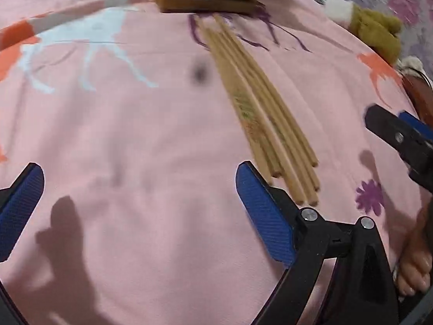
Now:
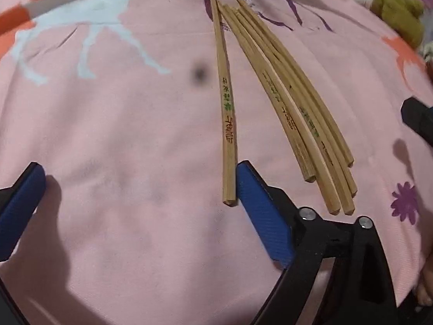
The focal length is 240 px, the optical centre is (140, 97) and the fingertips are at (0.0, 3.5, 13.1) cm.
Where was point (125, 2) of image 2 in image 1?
[120, 23]
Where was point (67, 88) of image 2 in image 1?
[70, 98]
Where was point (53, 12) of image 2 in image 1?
[55, 29]
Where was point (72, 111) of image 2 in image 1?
[75, 118]
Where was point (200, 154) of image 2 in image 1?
[187, 158]
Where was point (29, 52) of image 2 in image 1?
[35, 65]
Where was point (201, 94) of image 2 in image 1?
[186, 106]
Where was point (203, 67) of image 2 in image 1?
[188, 83]
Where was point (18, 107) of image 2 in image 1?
[28, 112]
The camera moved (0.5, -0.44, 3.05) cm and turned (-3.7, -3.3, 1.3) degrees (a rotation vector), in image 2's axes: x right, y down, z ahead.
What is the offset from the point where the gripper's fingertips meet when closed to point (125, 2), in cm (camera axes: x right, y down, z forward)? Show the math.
In image 1: (120, 23)
Lens distortion: small
Corrected for the turn = (120, 23) rotated by (3.7, 3.3, -1.3) degrees = (132, 6)
Parallax in x = 132 - 125 = 7 px, too small to triangulate
Depth ≈ 23.0 cm
Right of the camera ≈ -1.5 cm
Down from the camera ≈ -9.7 cm
From the fingertips = (right, down, depth) - fingertips = (-1.5, -9.7, 23.0) - (0.0, 3.5, 13.1) = (-1.5, -13.2, 9.9) cm
Between the fingers? no
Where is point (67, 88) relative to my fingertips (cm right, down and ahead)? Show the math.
In image 1: (70, 98)
Lens distortion: small
Corrected for the turn = (70, 98) rotated by (3.7, 3.3, -1.3) degrees = (85, 84)
Parallax in x = 85 - 67 = 18 px
Pixels from centre = 85 - 140 = -55 px
Depth = (focal length × move right - pixels from centre × move ahead) / parallax = (240 × 0.5 - (-55) × 3.05) / 18 = (120 - (-167.75)) / 18 = 287.75 / 18 = 16.0 cm
Right of the camera ≈ -5.1 cm
Down from the camera ≈ -0.6 cm
From the fingertips = (right, down, depth) - fingertips = (-5.1, -0.6, 16.0) - (0.0, 3.5, 13.1) = (-5.1, -4.1, 2.9) cm
Between the fingers? no
